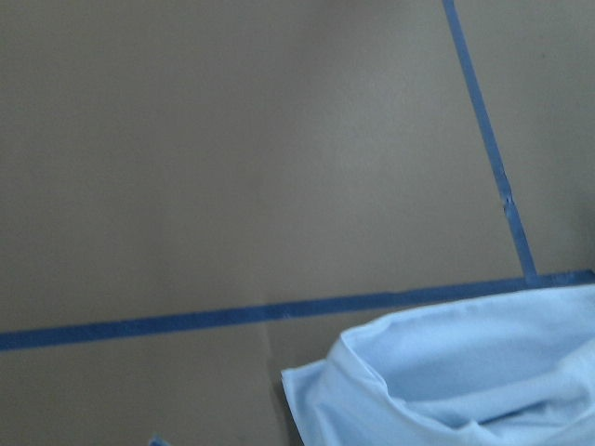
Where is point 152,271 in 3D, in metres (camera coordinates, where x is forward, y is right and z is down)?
(0.253, -0.085, 0.027)

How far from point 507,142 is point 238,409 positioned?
0.860 ft

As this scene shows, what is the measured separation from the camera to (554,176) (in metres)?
0.32

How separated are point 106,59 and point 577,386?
0.36 m

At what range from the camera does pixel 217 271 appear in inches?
10.20

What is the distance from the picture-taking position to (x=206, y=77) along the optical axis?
0.981 ft

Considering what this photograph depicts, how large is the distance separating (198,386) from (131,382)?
0.04m

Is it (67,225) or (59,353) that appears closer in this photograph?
(59,353)

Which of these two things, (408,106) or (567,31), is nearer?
(408,106)

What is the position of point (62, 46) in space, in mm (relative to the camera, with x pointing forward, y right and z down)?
(289, -158, -120)

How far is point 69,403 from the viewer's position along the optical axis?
0.23m

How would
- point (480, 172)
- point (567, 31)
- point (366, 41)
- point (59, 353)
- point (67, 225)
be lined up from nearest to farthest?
point (59, 353), point (67, 225), point (480, 172), point (366, 41), point (567, 31)

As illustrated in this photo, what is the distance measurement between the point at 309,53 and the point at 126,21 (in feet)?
0.43

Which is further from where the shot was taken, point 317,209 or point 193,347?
point 317,209

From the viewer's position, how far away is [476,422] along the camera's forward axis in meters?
0.25

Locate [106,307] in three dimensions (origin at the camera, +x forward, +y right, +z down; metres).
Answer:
(0.244, -0.108, 0.046)

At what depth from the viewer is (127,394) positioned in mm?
232

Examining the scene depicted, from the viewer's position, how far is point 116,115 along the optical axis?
0.28 meters

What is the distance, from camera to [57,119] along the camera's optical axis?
0.27m

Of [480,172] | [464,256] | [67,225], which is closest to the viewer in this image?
[67,225]

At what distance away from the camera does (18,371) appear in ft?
0.75

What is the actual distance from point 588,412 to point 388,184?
0.18 metres

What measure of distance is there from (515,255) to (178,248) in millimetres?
221
